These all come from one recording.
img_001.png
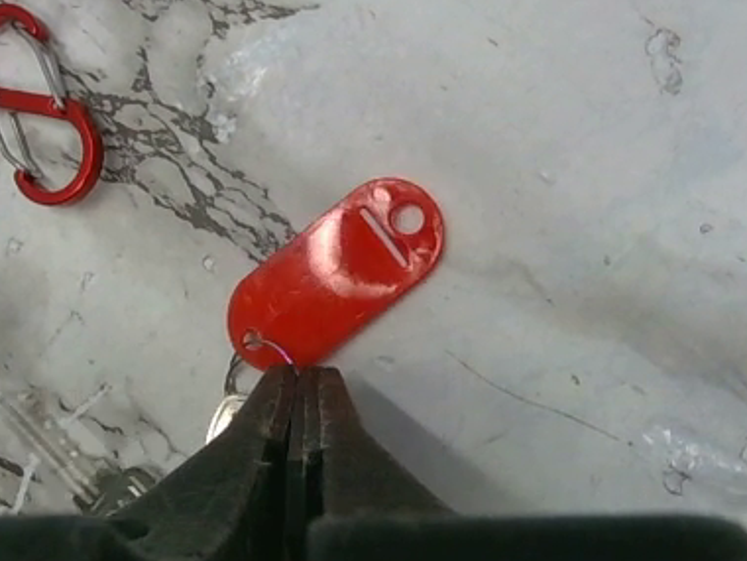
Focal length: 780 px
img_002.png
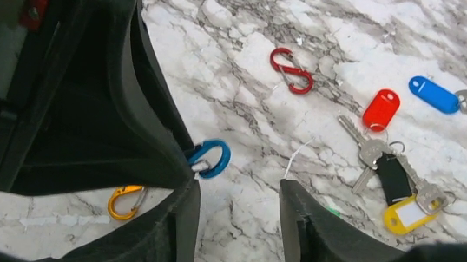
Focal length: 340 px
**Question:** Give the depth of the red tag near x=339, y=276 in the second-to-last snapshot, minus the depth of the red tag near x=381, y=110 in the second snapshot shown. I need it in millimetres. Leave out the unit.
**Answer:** -141

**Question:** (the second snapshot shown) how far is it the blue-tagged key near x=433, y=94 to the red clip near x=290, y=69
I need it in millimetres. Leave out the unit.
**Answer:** 131

